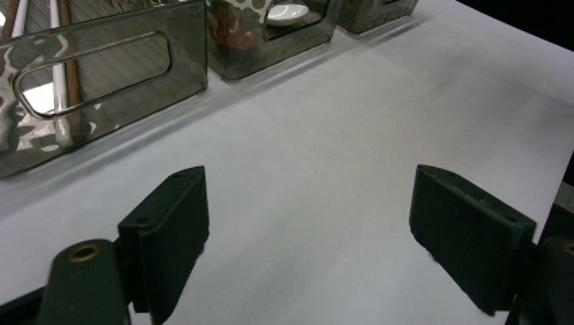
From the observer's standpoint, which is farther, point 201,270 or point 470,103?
point 470,103

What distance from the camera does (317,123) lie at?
24.6 cm

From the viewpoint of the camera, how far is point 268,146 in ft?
0.725

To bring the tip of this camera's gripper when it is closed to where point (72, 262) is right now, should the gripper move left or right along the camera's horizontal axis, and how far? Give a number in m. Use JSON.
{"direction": "left", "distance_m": 0.053}

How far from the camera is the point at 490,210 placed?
0.069 meters

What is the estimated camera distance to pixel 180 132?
0.705 feet

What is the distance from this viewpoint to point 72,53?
0.492 ft

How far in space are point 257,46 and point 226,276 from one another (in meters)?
0.183

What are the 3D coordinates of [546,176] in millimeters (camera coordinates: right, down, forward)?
(228, 12, 256)

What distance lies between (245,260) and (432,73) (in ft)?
0.968

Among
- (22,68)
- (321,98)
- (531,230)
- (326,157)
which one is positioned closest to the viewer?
(531,230)

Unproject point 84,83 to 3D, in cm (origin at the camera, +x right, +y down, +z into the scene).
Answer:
(-14.1, -5.5, 20.3)

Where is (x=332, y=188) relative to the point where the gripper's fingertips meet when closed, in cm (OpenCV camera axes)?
(2.2, 1.1, 9.4)

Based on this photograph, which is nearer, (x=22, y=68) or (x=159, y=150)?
(x=22, y=68)

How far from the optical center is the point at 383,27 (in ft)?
1.247

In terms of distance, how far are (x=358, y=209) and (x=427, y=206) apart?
0.112 m

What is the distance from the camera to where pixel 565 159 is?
277mm

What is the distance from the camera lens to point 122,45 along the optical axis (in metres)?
0.180

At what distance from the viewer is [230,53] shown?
235 millimetres

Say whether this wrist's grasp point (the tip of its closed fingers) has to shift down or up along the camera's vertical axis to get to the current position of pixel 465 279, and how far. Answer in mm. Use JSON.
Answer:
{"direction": "down", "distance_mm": 24}

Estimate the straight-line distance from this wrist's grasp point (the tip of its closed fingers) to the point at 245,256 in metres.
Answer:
0.078

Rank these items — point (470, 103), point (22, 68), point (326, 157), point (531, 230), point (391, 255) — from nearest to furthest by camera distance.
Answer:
1. point (531, 230)
2. point (22, 68)
3. point (391, 255)
4. point (326, 157)
5. point (470, 103)

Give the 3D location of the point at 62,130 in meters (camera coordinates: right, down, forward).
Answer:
(-0.133, -0.019, 0.173)

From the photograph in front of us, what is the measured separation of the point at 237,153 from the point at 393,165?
121mm

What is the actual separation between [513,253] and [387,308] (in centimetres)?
11.6

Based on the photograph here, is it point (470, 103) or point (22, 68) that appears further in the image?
point (470, 103)

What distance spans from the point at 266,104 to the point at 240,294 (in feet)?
0.500
